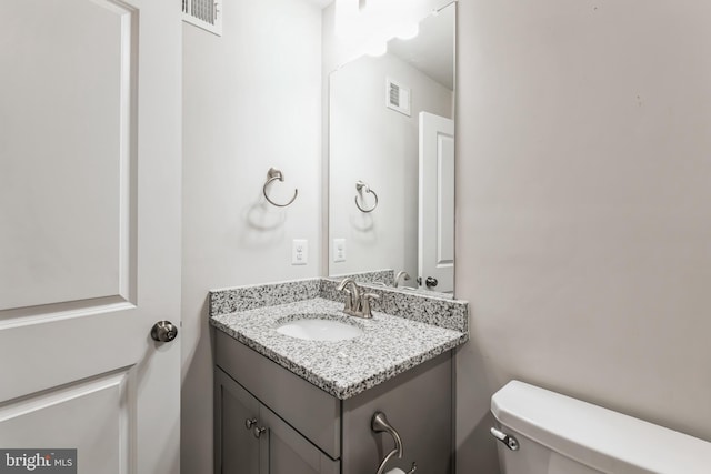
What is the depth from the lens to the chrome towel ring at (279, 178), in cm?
138.3
